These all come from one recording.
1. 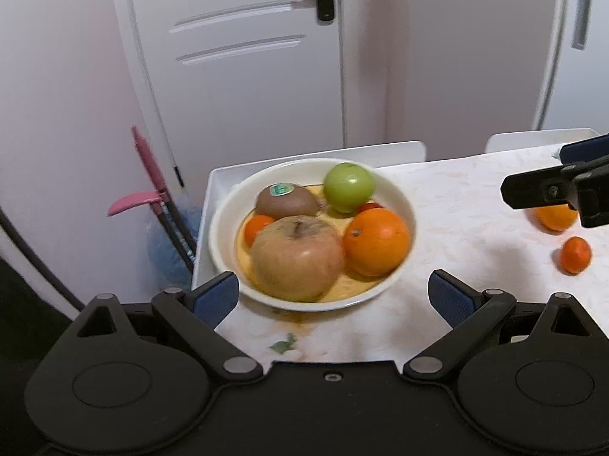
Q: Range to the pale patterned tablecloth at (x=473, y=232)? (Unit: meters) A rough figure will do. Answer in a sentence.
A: The estimated depth of the pale patterned tablecloth at (x=473, y=232) from the camera is 0.31 m.
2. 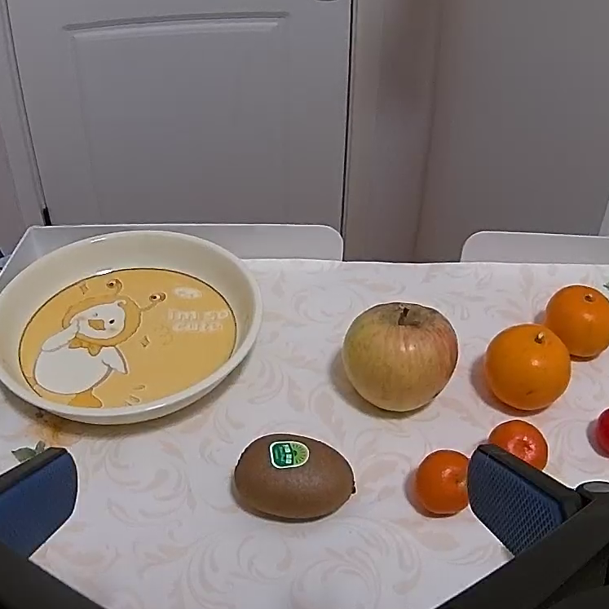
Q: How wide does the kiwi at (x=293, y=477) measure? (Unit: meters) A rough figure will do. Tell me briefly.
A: In reality, the kiwi at (x=293, y=477) is 0.07 m wide.
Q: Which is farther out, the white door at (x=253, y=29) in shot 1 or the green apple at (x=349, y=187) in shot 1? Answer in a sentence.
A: In terms of distance to the camera, between the white door at (x=253, y=29) in shot 1 and the green apple at (x=349, y=187) in shot 1 the larger belongs to the white door.
